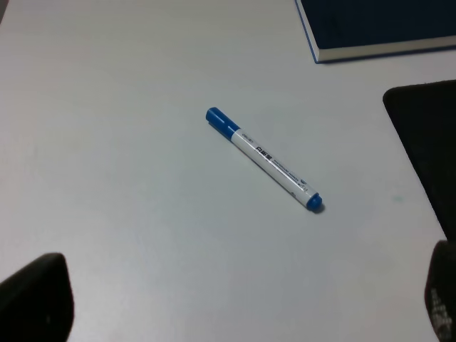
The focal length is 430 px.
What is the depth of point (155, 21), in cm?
49.6
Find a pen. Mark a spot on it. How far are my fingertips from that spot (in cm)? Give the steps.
Where the fingertips would meet: at (243, 278), depth ≈ 12.4 cm
Pen: at (263, 159), depth ≈ 38.4 cm
Ahead = object depth − fingertip depth = 38.4 − 12.4 = 26.0 cm
Right of the fingertips ≈ 2.5 cm
Down from the fingertips ≈ -4.3 cm
Distance = √(ahead² + right² + down²) = √(26.0² + 2.5² + (-4.3)²) = 26.5 cm
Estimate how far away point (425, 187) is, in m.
0.389
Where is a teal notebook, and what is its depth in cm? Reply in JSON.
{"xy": [377, 24], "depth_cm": 48.2}
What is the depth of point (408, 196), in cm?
38.4
